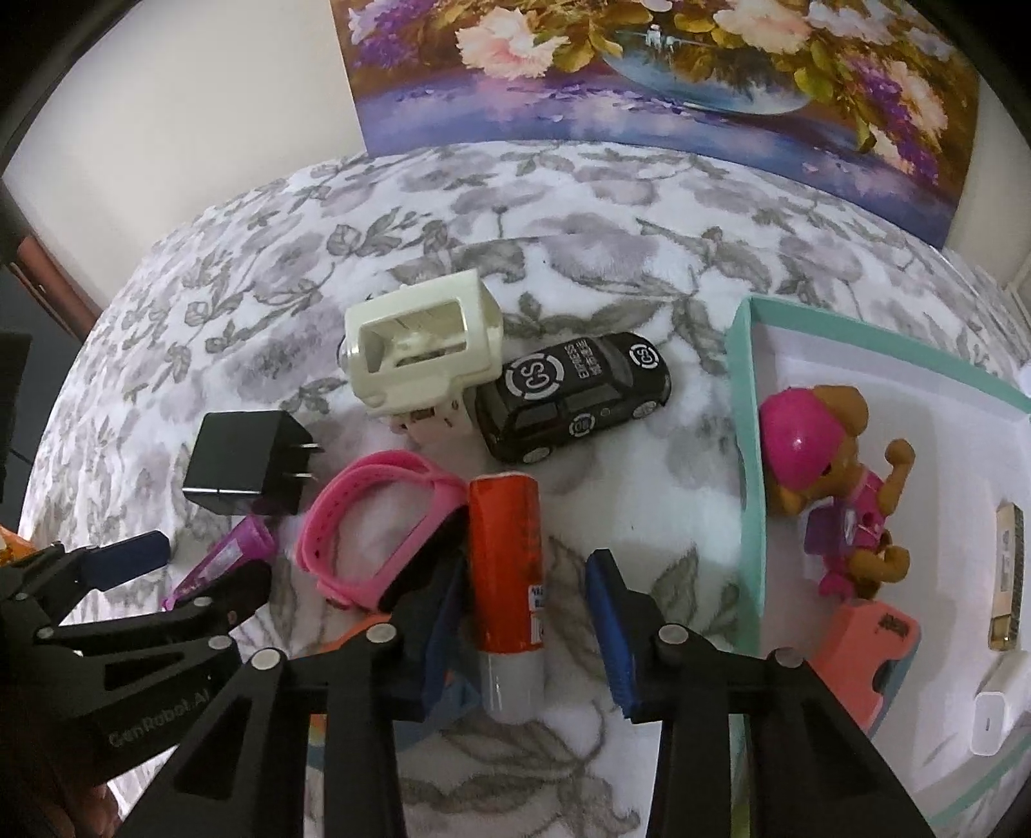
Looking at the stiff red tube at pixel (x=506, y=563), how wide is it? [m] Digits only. 0.020
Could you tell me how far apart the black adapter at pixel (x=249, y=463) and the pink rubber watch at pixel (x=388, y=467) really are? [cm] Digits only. 6.0
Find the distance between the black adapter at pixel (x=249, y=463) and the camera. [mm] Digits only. 128
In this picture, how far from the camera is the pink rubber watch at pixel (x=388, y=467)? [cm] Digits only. 13.3
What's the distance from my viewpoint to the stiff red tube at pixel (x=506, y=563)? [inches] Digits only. 4.2
